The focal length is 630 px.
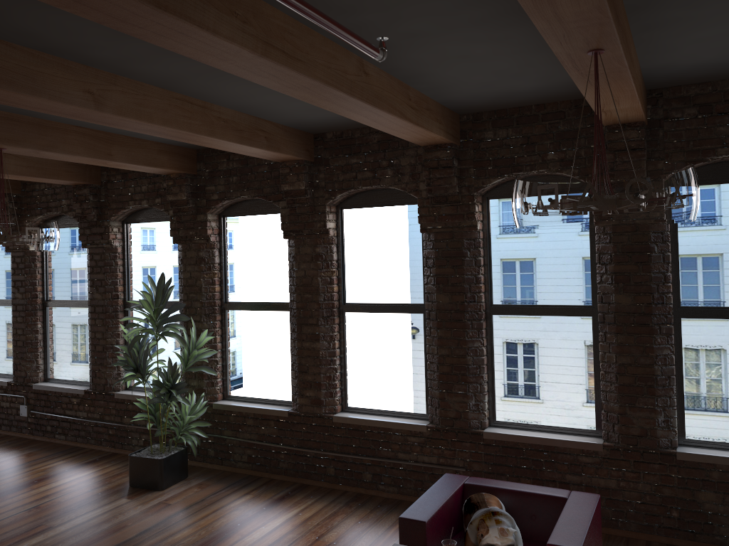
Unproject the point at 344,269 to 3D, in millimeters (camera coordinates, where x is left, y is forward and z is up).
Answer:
(199, 6176, -254)

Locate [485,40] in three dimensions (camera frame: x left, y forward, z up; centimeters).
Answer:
(-68, 353, 114)

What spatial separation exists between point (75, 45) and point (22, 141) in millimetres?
1931

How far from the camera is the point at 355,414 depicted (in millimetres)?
6009

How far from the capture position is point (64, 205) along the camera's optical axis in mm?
7699

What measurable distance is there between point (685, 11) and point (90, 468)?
269 inches

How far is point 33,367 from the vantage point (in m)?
8.08

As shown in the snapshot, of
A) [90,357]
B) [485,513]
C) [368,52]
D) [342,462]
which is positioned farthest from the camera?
[90,357]

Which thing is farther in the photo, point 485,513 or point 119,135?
point 119,135

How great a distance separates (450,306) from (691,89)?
98.1 inches

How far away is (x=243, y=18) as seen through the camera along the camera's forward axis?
9.10 ft

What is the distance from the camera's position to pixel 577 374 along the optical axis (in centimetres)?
516

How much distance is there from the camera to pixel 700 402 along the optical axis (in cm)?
475

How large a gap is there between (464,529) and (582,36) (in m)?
3.27

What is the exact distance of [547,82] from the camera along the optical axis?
14.6ft

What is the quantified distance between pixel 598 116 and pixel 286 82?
5.14 ft

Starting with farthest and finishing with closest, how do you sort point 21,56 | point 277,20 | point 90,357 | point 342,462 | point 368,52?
point 90,357
point 342,462
point 21,56
point 277,20
point 368,52

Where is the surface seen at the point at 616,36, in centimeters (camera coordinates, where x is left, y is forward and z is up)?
(-110, 275, 90)

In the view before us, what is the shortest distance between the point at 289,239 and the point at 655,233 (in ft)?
10.9

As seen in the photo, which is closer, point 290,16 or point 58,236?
point 290,16

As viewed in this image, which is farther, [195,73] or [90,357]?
[90,357]

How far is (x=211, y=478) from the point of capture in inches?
250

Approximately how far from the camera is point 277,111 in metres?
5.12
